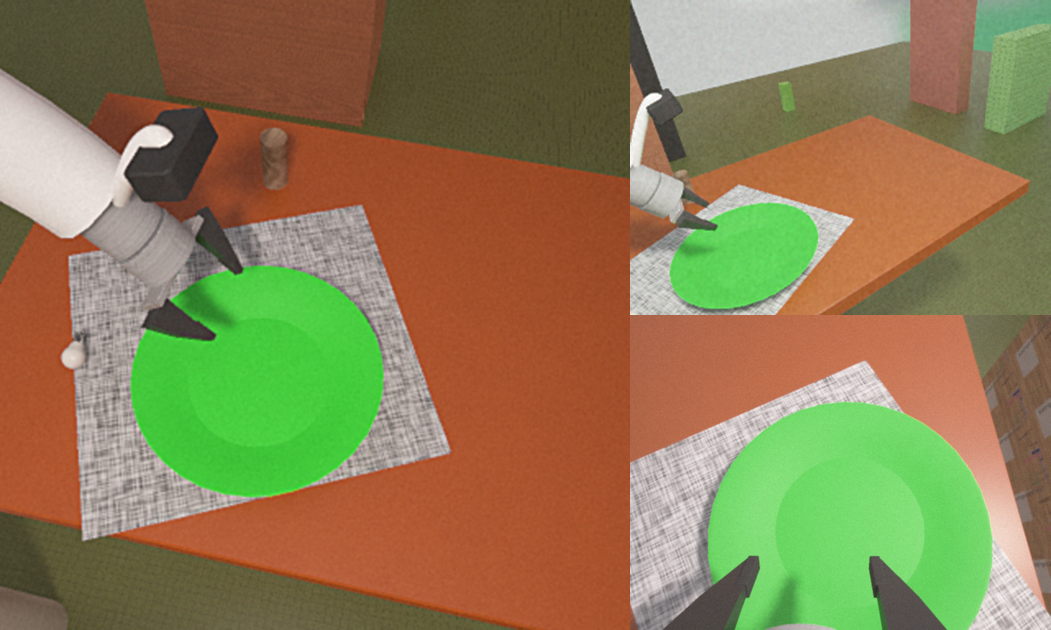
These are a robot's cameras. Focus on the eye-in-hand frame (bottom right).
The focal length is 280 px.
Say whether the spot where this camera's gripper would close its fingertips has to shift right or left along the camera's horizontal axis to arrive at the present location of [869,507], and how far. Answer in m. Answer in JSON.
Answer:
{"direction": "right", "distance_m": 0.042}

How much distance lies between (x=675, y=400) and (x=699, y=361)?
0.179ft

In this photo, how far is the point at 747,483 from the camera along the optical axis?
0.246 meters

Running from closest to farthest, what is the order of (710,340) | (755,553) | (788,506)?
1. (755,553)
2. (788,506)
3. (710,340)

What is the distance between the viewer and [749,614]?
0.208 meters

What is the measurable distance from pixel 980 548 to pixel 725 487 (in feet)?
0.716

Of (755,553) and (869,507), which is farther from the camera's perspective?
(869,507)

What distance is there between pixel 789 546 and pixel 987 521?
17.0 centimetres

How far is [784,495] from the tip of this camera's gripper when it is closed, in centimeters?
10.6

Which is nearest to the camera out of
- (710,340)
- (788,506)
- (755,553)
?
(755,553)

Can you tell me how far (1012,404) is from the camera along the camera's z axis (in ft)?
2.556

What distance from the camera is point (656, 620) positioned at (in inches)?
8.78

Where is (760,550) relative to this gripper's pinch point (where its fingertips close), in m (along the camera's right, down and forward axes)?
(-0.052, 0.014, 0.073)

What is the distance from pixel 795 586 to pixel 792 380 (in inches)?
8.28

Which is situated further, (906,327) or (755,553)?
(906,327)

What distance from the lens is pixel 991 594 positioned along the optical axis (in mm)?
237

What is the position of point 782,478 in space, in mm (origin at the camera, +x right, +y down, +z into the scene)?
(-54, 6, 259)

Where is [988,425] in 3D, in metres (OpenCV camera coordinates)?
(0.156, -0.050, 0.293)

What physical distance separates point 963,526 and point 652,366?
358 millimetres

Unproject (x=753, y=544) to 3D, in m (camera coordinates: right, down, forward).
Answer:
(-0.073, 0.061, 0.235)

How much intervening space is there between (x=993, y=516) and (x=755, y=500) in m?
0.220

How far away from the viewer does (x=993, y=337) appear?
1400mm

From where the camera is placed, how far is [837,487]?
261mm

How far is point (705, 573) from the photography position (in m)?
0.236

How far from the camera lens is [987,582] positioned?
217mm

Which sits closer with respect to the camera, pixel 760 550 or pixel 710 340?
pixel 760 550
